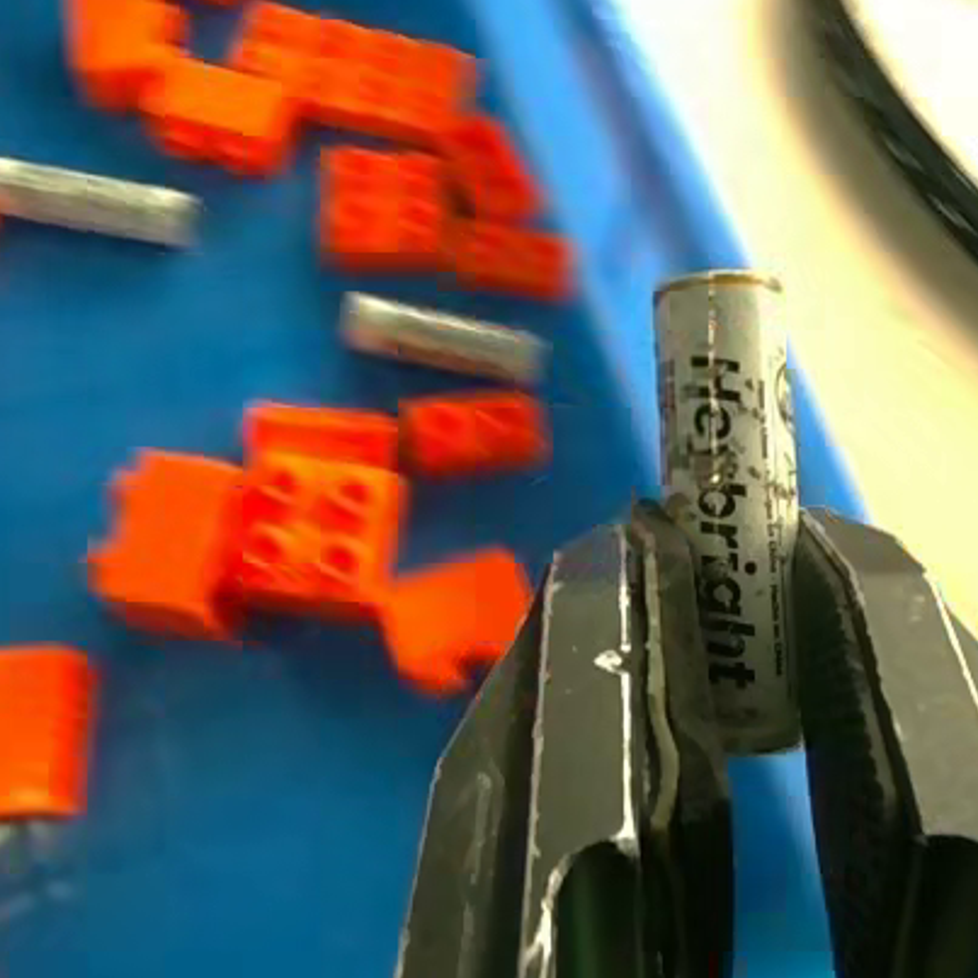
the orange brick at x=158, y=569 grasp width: 2.2cm
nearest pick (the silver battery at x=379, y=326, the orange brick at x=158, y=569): the orange brick
